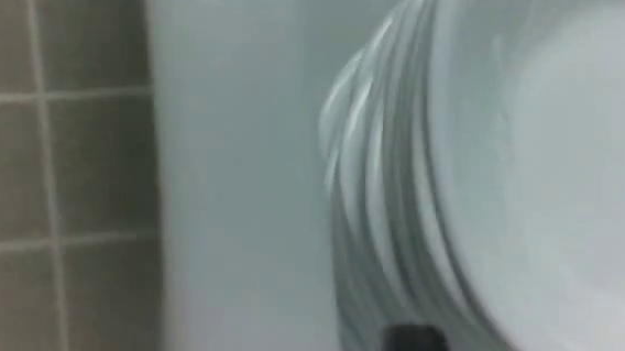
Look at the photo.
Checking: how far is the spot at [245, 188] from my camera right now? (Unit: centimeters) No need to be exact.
20 centimeters.
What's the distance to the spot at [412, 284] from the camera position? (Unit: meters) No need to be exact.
0.23 meters.
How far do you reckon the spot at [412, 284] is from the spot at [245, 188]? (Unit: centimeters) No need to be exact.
5 centimeters.
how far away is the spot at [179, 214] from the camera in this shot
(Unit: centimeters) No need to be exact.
20 centimeters.
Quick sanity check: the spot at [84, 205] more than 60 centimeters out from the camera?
No.
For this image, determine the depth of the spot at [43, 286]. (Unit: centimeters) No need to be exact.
31 centimeters.
